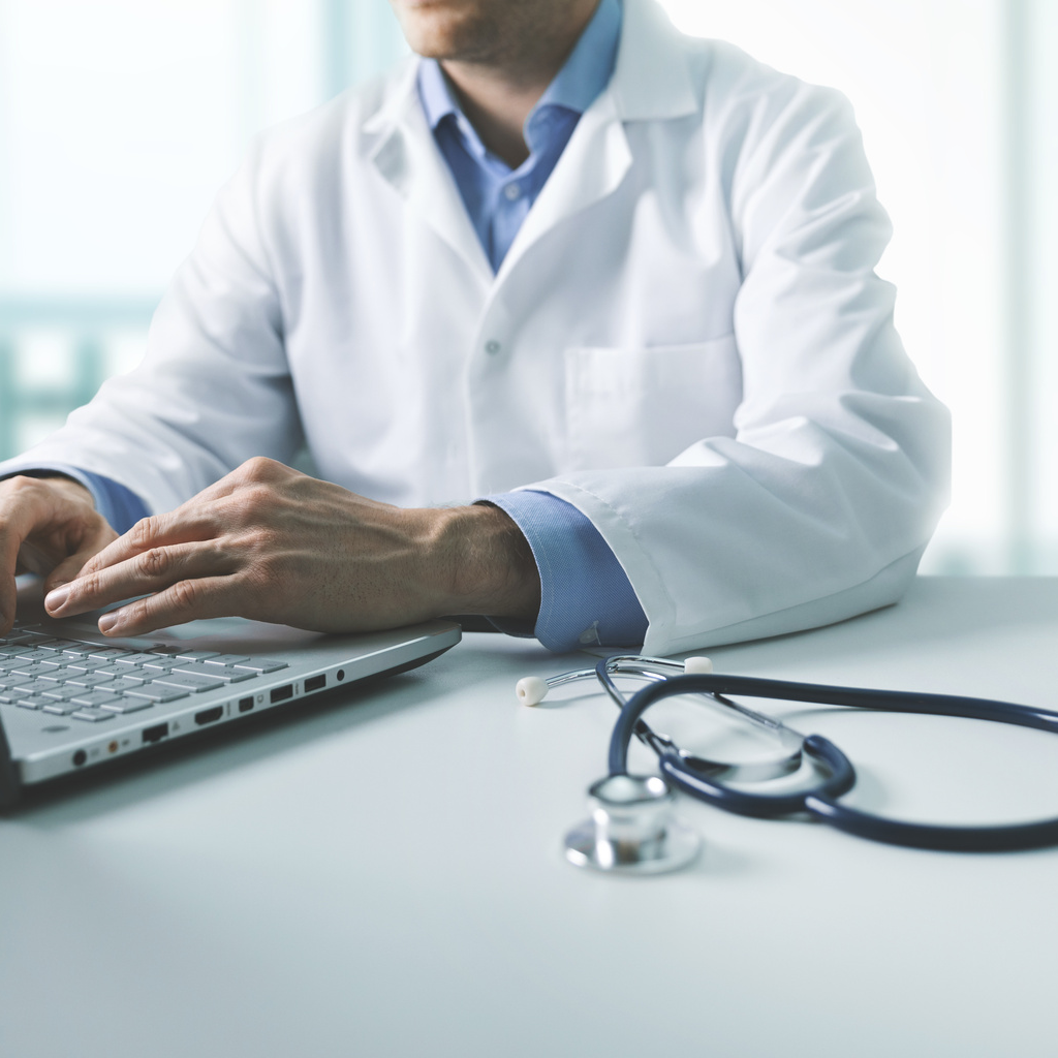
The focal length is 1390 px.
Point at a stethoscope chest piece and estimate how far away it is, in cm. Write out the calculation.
Location: (631, 829)
Opposite edges: (570, 830), (697, 832)
Size in the image = √((697 - 570)² + (832 - 830)²) = 127 px
True size ≈ 4.2 cm
Depth = focal length × true size / size in the image = 1390 × 4.2 / 127 = 46.0 cm
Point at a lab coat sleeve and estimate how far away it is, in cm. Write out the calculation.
Location: (795, 419)
Opposite edges: (742, 638), (847, 105)
Size in the image = √((847 - 742)² + (638 - 105)²) = 543 px
True size ≈ 34.9 cm
Depth = focal length × true size / size in the image = 1390 × 34.9 / 543 = 89.3 cm
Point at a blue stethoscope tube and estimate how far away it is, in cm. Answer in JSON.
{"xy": [847, 771], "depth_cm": 51.5}
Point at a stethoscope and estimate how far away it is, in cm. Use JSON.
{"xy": [677, 844], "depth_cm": 46.9}
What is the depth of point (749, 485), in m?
0.816
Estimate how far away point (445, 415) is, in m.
1.287
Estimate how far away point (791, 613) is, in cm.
80.6
